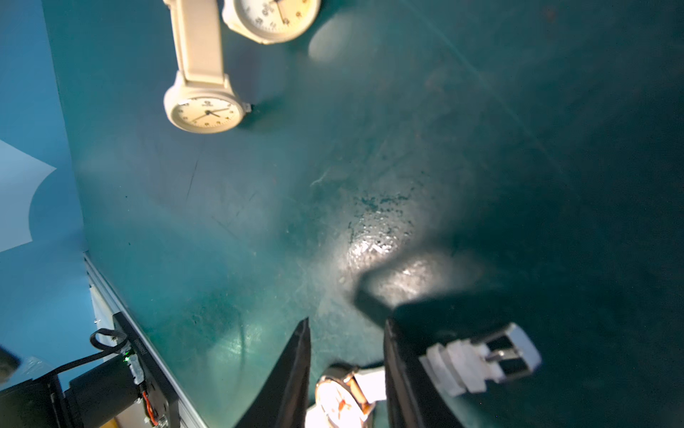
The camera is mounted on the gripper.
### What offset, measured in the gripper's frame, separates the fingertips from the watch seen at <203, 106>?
Left by 6.2 centimeters, up by 7.6 centimeters and forward by 4.9 centimeters

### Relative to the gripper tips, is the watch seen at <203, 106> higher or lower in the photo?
Higher

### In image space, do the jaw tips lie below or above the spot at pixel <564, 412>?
Above

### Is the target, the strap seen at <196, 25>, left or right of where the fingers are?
Left

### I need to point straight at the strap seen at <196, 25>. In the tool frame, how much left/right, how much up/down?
Left by 5.8 centimeters and up by 10.3 centimeters

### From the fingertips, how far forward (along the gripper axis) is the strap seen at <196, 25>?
~5.0 centimeters

